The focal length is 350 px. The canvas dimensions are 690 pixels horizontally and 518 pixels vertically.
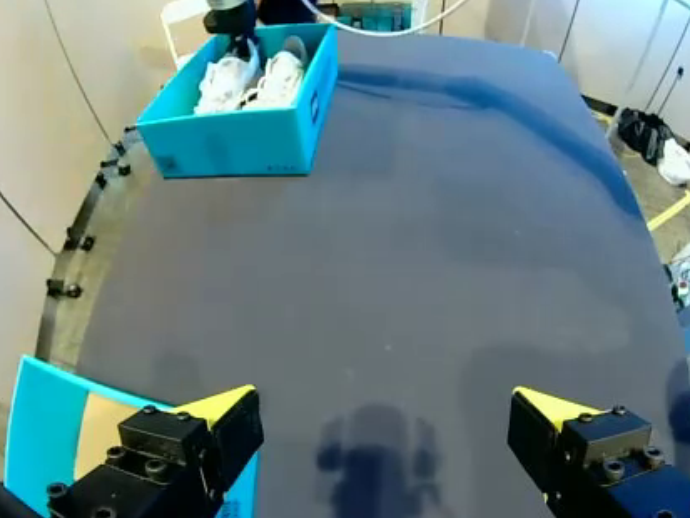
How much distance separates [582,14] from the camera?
1.40 m

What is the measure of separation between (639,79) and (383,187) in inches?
95.56

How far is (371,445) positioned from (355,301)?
185mm

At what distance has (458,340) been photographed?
42.1 centimetres

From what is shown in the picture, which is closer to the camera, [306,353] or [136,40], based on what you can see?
[306,353]

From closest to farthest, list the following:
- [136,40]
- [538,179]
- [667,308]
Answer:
[667,308] < [538,179] < [136,40]

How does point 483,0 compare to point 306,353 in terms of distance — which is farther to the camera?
point 483,0

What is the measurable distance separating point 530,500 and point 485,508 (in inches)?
2.27

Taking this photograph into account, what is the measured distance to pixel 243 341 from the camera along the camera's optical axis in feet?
1.45

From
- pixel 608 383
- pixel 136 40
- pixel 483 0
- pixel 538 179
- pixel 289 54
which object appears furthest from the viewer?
pixel 136 40

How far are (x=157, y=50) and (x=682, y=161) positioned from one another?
12.304ft

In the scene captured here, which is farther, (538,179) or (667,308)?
(538,179)

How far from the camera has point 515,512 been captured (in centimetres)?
29.6

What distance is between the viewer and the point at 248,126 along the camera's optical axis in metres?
0.50

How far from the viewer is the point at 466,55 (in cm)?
82.2

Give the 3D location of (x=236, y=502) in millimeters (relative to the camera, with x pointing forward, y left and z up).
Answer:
(296, 123, -253)

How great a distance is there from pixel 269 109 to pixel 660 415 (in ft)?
2.40

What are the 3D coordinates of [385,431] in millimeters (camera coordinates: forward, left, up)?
(369, -42, -198)

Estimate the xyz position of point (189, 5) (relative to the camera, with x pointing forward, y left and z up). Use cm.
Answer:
(158.3, 99.8, 151.2)

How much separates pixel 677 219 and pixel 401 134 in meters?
2.03

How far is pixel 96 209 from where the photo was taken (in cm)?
173.0

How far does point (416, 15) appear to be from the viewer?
1491mm

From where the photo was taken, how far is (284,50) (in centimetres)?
65.6
